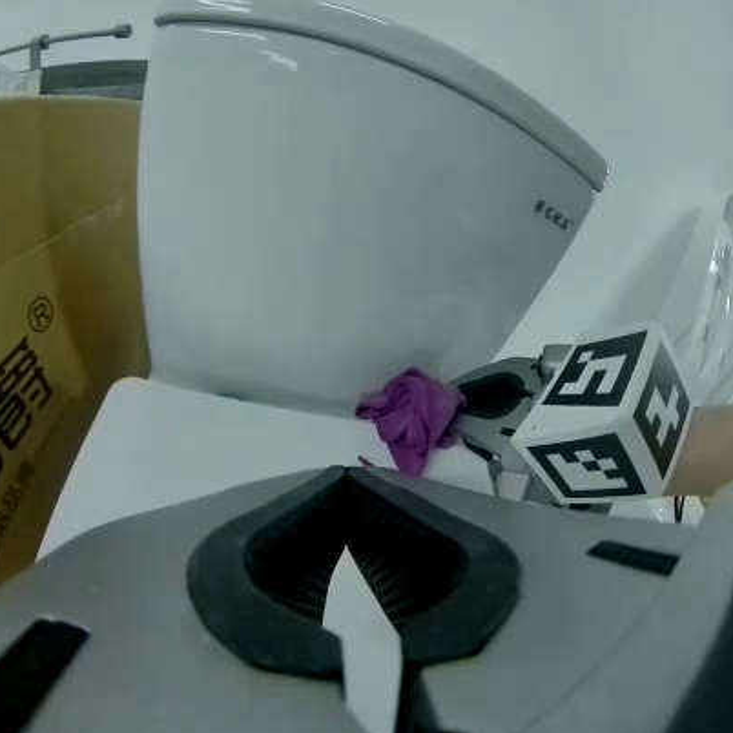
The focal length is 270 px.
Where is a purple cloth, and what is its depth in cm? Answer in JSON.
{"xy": [416, 407], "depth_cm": 21.9}
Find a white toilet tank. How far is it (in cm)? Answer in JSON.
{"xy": [360, 205], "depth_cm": 17.5}
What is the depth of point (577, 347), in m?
0.14
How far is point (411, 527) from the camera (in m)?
0.07
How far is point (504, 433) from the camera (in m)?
0.18
